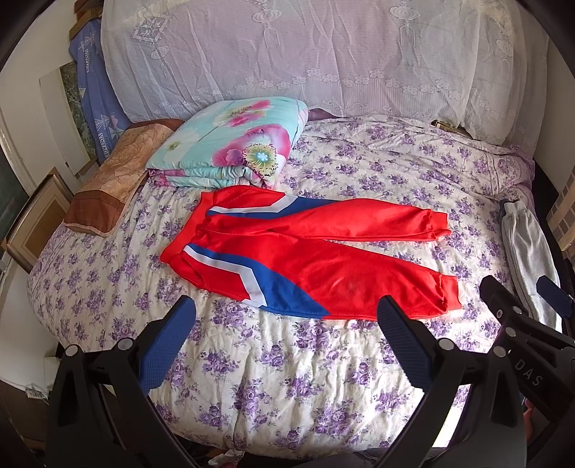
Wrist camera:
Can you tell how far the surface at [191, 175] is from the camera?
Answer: 0.579 m
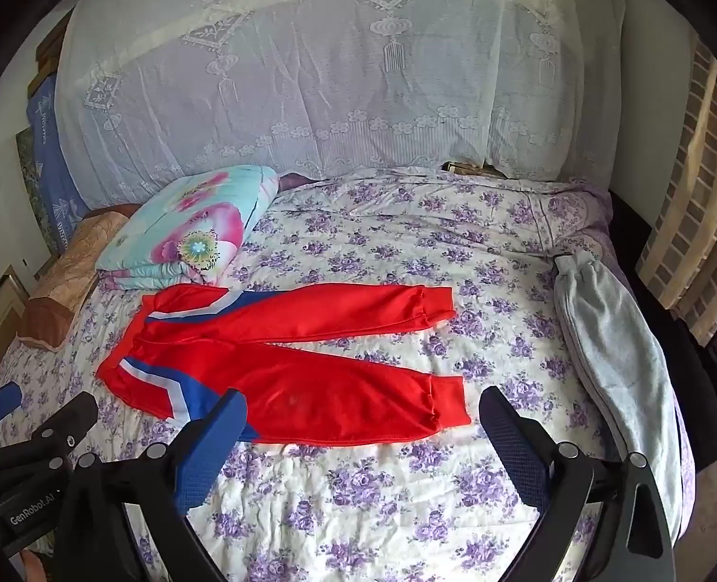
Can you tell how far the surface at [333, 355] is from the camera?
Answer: 0.442 m
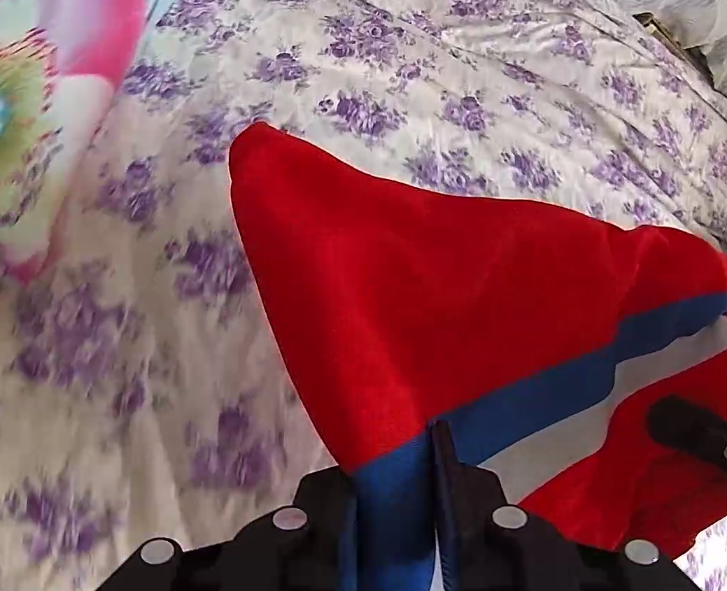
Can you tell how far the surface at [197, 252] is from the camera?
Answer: 0.232 m
